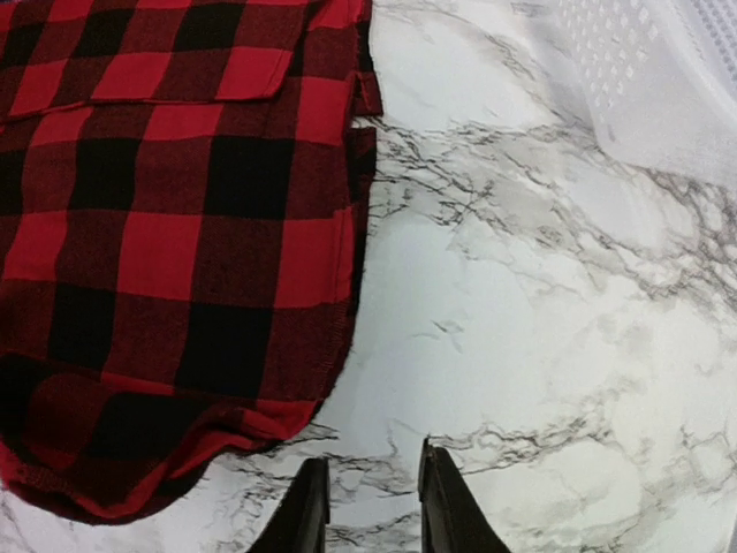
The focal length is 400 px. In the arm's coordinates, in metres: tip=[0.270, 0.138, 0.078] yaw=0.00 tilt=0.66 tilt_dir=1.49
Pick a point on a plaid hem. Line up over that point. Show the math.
Plaid hem: at (173, 254)
Going straight down, the gripper lands at: (352, 427)
Gap right in the image ≈ -0.081 m
Gap up in the image ≈ 0.075 m
Image right, in the arm's axes = (cos(yaw), sin(yaw)) = (cos(0.00), sin(0.00)) = (1.000, 0.000)
Image up, in the arm's axes = (-sin(yaw), cos(yaw)) = (0.000, 1.000)
Move = gap right · image right + gap up · image up = -0.081 · (1.000, 0.000) + 0.075 · (0.000, 1.000) = (-0.081, 0.075) m
Target = tip + move = (0.270, 0.138) + (-0.081, 0.075) = (0.189, 0.213) m
Distance to move = √((-0.081)² + 0.075²) = 0.110 m
Lined up already (within 0.02 m)? 0.110 ≥ 0.02, so no
